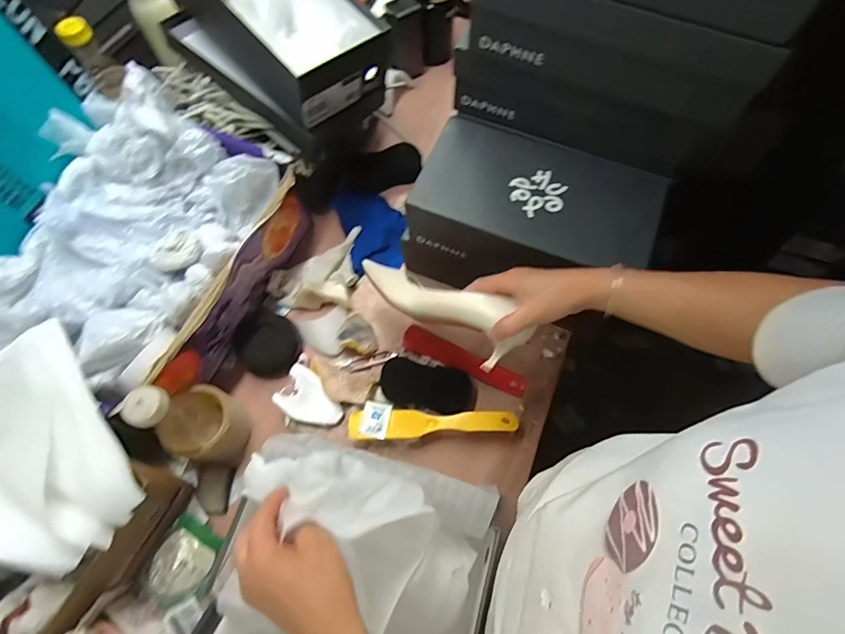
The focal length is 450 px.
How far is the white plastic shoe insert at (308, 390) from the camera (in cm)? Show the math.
Endpoints: (289, 371), (340, 422)
Real size: about 10.0 cm
Apparent size = sqrt((340 - 289)^2 + (422 - 371)^2) = 72 px
Distance from the camera = focal length * real size / apparent size = 450 * 10.0 / 72 = 62.5 cm
